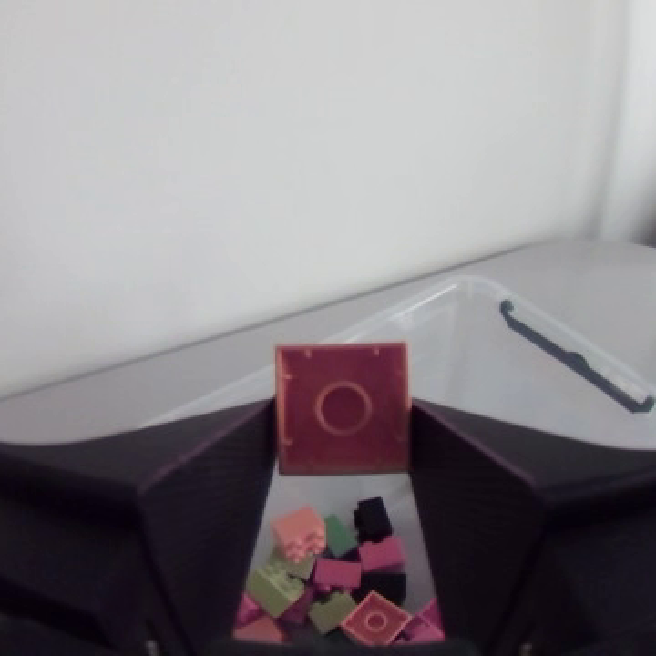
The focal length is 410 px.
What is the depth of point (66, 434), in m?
0.370
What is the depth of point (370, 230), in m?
0.527
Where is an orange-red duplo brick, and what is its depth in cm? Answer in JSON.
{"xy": [343, 405], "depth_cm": 9.7}
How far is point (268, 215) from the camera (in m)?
0.457
